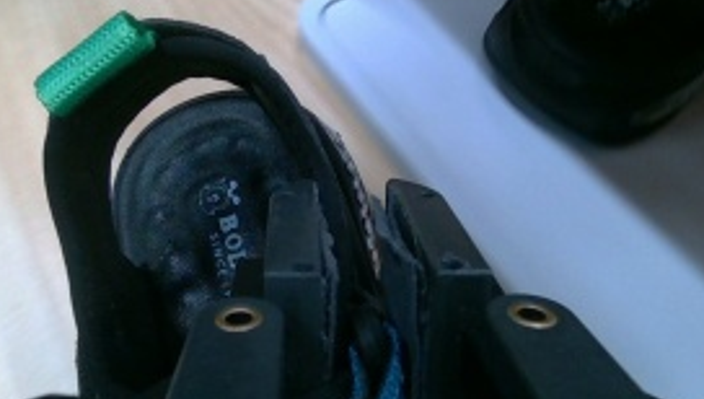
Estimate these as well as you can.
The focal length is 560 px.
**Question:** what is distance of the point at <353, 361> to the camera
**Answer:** 3.6 inches

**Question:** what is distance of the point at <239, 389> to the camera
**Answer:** 2.3 inches

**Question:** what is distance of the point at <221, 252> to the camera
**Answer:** 5.1 inches

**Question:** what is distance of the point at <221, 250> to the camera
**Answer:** 5.2 inches

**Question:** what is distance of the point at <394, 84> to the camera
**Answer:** 8.7 inches

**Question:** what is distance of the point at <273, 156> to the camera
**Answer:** 5.6 inches

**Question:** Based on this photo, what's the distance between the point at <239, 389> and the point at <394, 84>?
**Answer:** 6.9 inches

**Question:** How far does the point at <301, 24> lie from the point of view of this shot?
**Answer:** 9.1 inches

